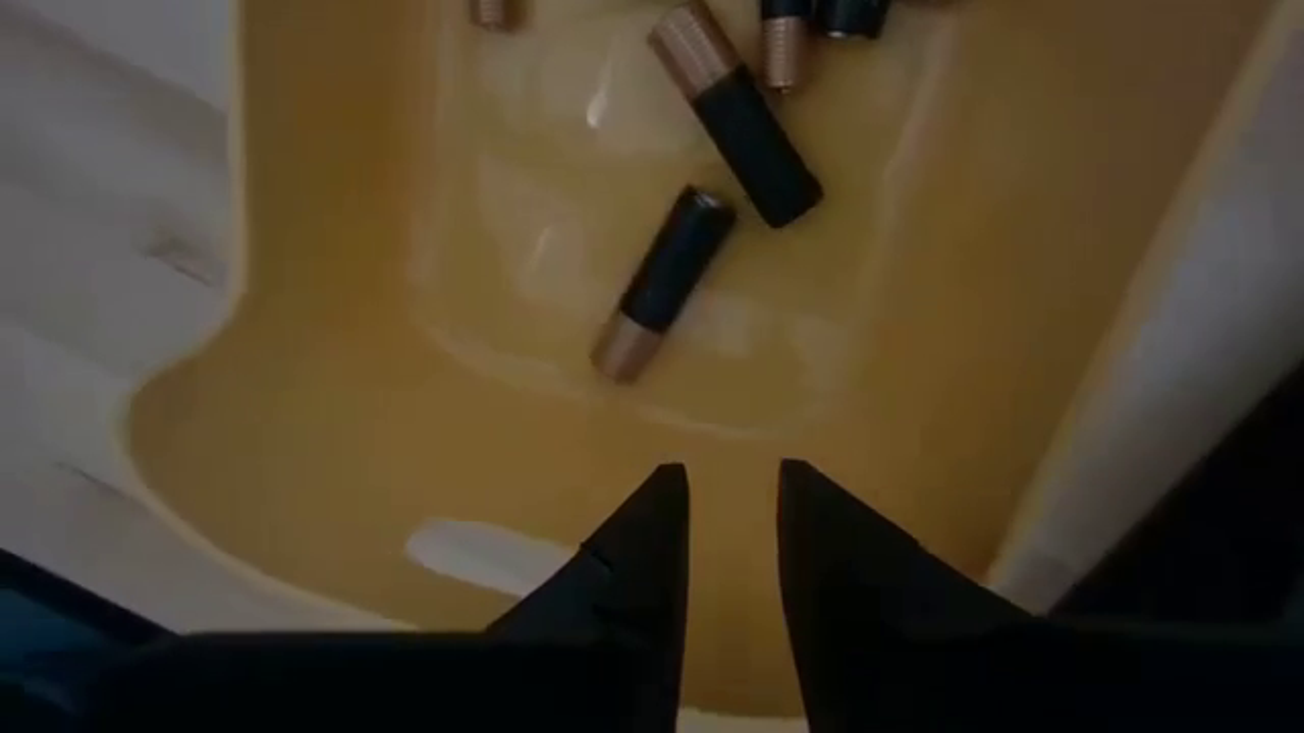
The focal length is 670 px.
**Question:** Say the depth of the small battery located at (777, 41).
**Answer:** 13.3 cm

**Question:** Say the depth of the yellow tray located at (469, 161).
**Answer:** 16.4 cm

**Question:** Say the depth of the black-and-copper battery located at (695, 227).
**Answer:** 14.7 cm

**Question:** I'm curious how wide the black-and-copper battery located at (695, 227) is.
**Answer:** 1.3 cm

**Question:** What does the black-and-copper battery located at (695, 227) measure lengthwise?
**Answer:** 5.0 cm

